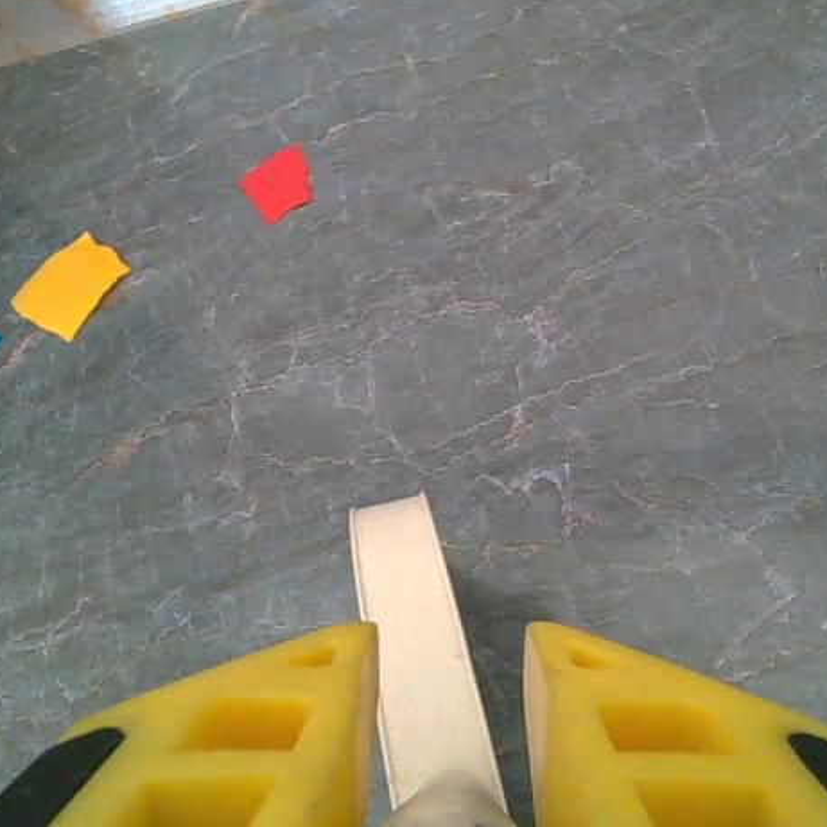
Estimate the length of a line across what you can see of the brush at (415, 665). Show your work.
Real span ≈ 6.4 cm
Opposite edges: (377, 505), (441, 773)
Span in the image = √((441 - 377)² + (773 - 505)²) = 276 px
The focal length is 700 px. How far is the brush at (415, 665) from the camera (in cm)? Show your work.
Depth = focal length · real span / span in the image = 700 · 6.4 / 276 = 16.2 cm
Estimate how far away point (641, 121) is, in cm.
34.0
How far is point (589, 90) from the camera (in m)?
0.358
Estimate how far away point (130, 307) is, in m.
0.385
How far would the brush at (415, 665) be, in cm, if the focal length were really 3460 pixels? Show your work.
Depth = focal length · real span / span in the image = 3460 · 6.4 / 276 = 80.2 cm
